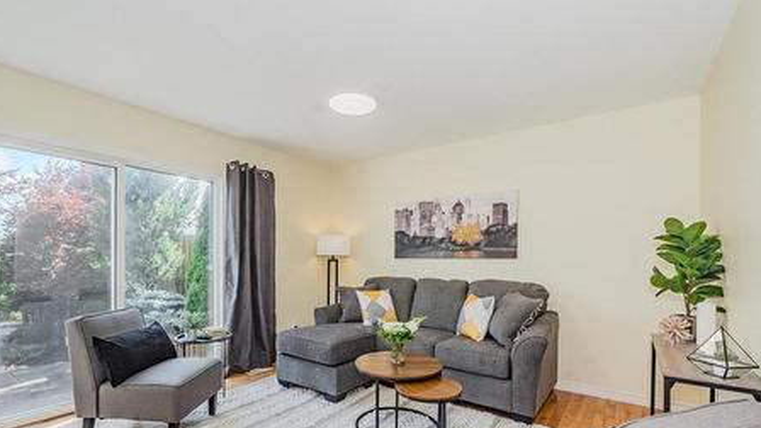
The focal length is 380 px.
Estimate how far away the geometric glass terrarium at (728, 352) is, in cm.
170.5
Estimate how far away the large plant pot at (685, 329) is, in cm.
227.4
